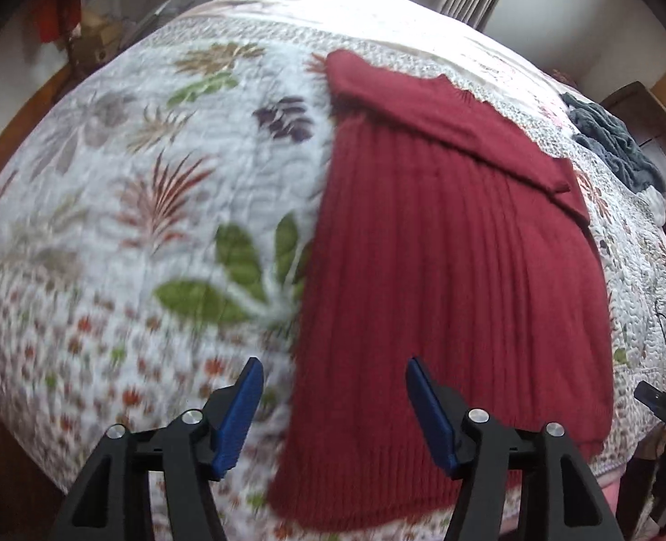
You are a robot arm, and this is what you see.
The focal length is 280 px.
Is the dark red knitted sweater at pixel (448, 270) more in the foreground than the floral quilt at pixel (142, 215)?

no

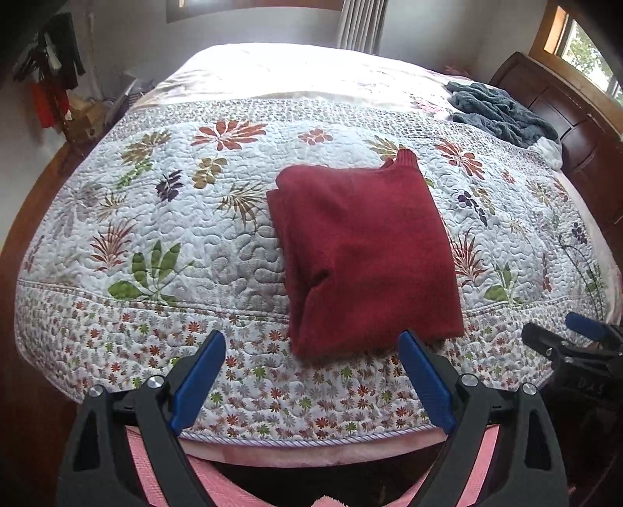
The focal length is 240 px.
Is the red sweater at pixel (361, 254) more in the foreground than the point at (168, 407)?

no

